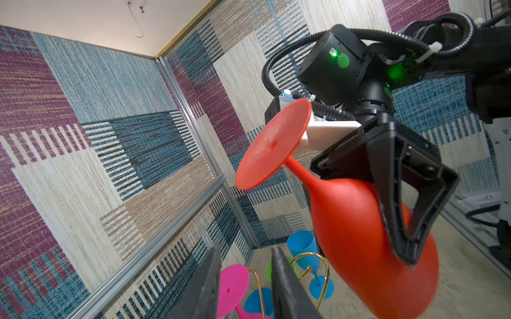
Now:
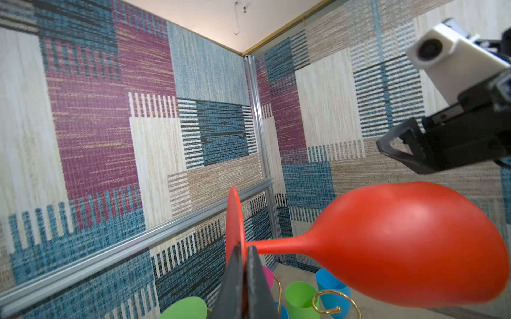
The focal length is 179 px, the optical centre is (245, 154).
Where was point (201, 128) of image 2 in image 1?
[127, 150]
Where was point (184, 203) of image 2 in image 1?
[134, 240]
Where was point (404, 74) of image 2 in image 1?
[303, 46]
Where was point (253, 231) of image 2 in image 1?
[221, 232]
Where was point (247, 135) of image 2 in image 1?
[185, 140]
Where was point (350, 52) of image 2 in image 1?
[256, 35]
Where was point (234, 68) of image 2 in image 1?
[146, 73]
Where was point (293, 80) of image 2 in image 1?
[214, 72]
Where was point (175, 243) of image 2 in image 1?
[136, 289]
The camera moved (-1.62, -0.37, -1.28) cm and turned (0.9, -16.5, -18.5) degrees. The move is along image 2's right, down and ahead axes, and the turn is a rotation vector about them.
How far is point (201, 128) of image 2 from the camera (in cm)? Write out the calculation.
In image 1: (127, 150)
Lens distortion: small
Without the rotation = (127, 150) rotated by (-0.9, 16.5, 18.5) degrees = (196, 128)
Disparity in x = 196 - 201 = -5 px, too small to triangulate
Depth ≈ 62.5 cm
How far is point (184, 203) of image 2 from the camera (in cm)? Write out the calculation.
In image 1: (134, 240)
Lens distortion: small, but non-square pixels can throw off triangulation
Depth ≈ 56.1 cm
